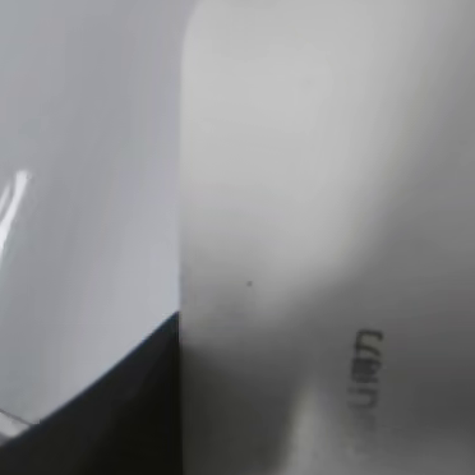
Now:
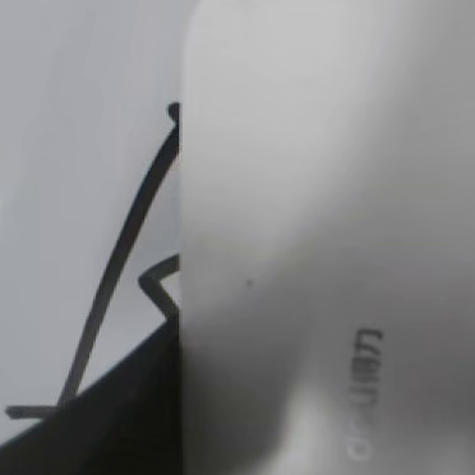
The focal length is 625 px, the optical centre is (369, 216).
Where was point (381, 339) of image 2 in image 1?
moved
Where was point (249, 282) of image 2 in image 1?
moved
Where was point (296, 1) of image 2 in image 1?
out of view
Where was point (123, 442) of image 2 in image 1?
on the gripper
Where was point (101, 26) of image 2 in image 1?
out of view
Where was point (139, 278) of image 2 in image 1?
out of view
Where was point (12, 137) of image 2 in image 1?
out of view
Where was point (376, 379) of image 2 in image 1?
moved
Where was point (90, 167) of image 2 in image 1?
out of view
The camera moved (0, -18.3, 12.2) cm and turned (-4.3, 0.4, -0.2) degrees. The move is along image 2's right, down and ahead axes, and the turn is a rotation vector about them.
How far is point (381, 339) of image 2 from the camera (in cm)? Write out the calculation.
Same point in image 1: it moved, so can't triangulate
Estimated depth ≈ 9.6 cm
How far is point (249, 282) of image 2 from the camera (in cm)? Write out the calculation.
Same point in image 1: it moved, so can't triangulate
Estimated depth ≈ 9.5 cm
